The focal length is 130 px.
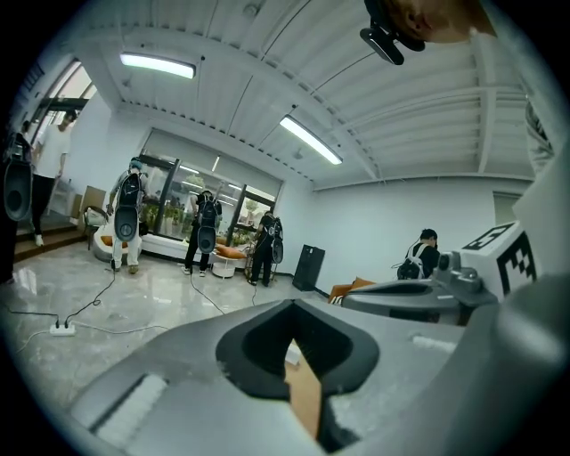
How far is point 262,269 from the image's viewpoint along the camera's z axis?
112.27 inches

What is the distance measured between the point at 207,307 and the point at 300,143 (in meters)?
2.950

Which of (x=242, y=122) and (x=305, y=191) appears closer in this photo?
(x=242, y=122)

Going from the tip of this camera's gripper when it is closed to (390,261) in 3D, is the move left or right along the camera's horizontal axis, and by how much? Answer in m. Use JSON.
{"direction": "right", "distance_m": 1.653}

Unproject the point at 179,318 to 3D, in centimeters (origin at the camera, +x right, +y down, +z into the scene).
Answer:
(-111.2, 86.4, 97.8)

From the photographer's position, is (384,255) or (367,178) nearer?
(384,255)

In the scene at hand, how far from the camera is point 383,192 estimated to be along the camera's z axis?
2.218m

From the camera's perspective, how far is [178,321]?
928 millimetres

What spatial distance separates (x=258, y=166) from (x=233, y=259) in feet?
7.074

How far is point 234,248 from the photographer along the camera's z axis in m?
3.114

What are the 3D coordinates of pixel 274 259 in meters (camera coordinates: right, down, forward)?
(-0.299, 0.525, 2.541)

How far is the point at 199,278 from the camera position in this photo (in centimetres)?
194.7

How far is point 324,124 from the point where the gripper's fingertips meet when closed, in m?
2.039

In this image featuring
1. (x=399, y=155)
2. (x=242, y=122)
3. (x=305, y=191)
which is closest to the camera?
(x=399, y=155)

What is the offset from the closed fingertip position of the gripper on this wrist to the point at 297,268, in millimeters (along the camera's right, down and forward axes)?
(170, 788, 2944)

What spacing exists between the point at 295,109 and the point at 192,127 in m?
2.129

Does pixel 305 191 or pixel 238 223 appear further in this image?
pixel 305 191

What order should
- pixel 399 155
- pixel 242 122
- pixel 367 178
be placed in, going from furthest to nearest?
1. pixel 367 178
2. pixel 242 122
3. pixel 399 155

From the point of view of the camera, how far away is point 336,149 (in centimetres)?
207.7

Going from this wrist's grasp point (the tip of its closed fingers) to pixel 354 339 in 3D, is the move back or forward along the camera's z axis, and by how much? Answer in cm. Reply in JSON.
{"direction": "back", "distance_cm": 5.2}

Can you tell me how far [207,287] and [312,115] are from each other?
2.832 m

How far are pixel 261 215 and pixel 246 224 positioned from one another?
46.5 centimetres

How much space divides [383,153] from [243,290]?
129.00 inches

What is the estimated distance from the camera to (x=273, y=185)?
133.80 inches

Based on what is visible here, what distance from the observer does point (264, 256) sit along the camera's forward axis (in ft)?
8.226

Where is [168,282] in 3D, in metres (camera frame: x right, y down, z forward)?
(-1.724, 0.715, 1.451)

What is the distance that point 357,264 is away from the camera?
2367mm
